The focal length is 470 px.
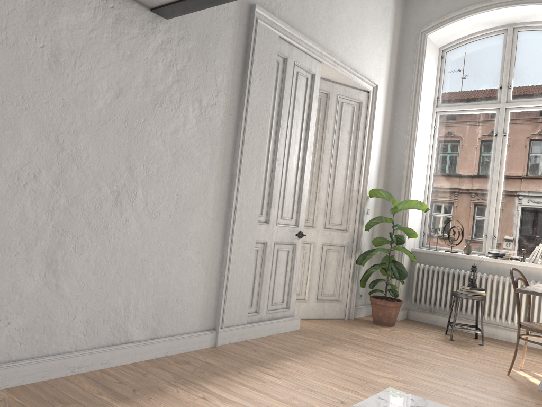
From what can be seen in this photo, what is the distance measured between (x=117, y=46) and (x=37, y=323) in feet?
5.90

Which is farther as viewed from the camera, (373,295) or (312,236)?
(373,295)

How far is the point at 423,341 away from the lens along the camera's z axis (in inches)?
198

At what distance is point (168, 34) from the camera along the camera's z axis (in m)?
3.38

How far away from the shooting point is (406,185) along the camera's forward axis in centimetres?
615

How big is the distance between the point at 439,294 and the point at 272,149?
300 cm

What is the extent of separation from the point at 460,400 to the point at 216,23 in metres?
3.35

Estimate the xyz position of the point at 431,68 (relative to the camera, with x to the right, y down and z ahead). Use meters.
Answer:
(2.16, -1.87, 6.34)

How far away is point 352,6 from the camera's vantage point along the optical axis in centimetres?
534

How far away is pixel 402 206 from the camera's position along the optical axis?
18.7 ft

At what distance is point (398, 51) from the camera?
635 cm

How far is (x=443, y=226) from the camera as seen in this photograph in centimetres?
632

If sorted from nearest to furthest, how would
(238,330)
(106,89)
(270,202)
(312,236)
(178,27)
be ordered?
(106,89) → (178,27) → (238,330) → (270,202) → (312,236)

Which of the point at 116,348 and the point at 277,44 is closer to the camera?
the point at 116,348

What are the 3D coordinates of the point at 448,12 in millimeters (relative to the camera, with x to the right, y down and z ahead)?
(2270, -2492, 6018)

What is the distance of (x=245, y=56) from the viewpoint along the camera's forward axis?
158 inches

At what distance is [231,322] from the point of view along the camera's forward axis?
4122 millimetres

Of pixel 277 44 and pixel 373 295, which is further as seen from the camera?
pixel 373 295

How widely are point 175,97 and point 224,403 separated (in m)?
2.13

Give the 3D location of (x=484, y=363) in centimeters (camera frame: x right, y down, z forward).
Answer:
(199, 145, 438)

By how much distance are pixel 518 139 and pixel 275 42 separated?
346cm

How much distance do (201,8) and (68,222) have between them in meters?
1.63

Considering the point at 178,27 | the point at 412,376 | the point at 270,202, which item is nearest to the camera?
the point at 178,27
